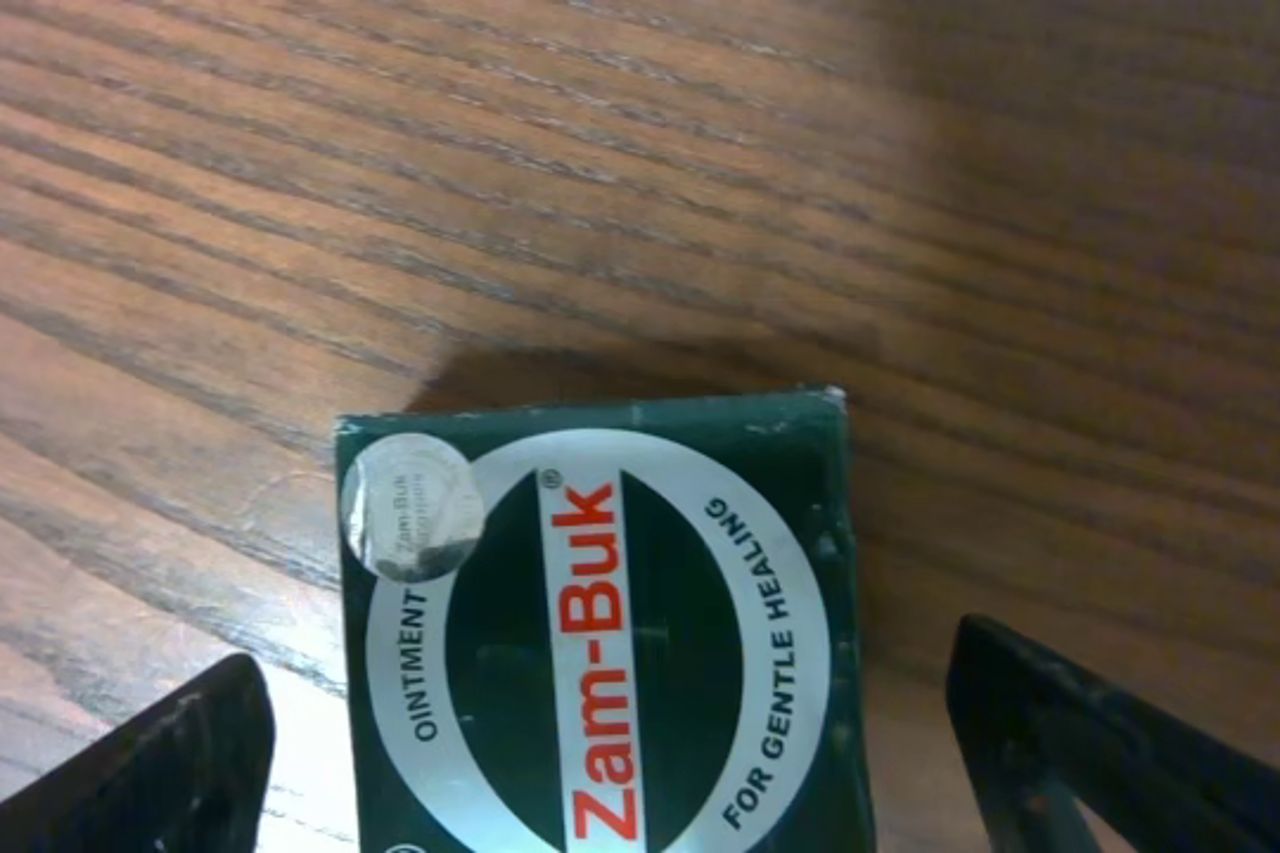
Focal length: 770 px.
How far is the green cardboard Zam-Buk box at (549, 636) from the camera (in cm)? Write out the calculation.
True size ≈ 6.0 cm
Edges: (347, 648), (853, 619)
Size in pixels = √((853 − 347)² + (648 − 619)²) = 507 px
Depth = focal length × true size / size in pixels = 770 × 6.0 / 507 = 9.1 cm
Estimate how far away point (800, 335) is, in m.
0.112
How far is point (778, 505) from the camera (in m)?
0.089
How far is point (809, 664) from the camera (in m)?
0.089
